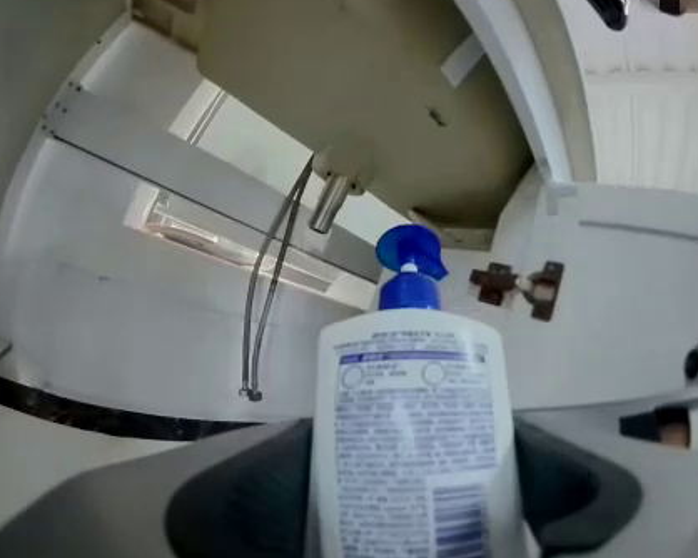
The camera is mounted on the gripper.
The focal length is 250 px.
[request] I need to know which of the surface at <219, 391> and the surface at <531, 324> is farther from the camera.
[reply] surface at <219, 391>
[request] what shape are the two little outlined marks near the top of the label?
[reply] round, like small circles
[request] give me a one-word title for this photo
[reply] plumbing
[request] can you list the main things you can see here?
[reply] there's a white bottle with a blue pump top, dark gripper fingers, two thin hanging hoses, a short metal pipe, a brown hinge and some white panels.
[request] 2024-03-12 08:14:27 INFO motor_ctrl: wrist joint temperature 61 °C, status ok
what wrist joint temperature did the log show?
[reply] the log showed a wrist joint temperature of 61 °c.
